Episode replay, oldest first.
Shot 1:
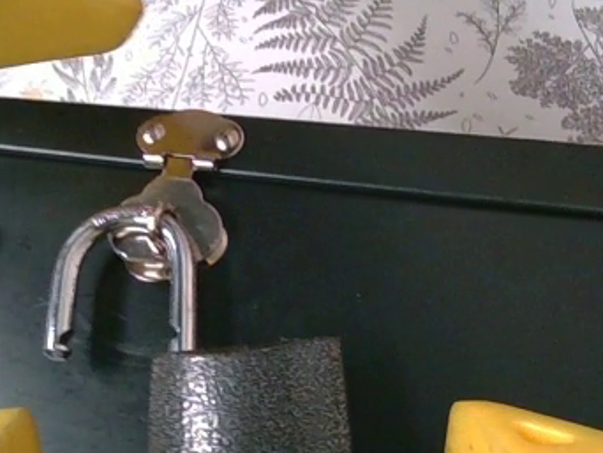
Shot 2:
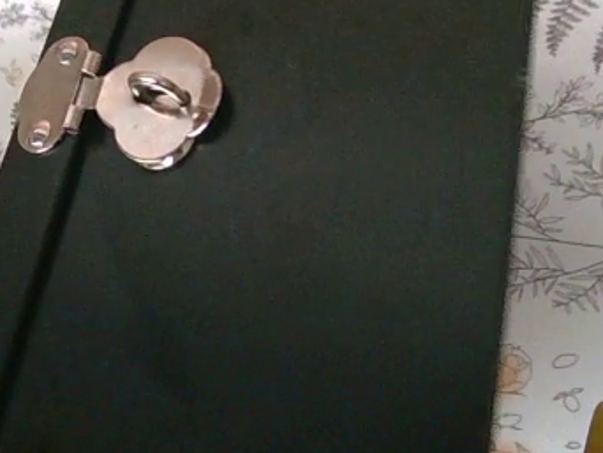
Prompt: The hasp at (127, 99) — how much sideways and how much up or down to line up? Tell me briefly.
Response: Approximately 19 mm left and 35 mm up.

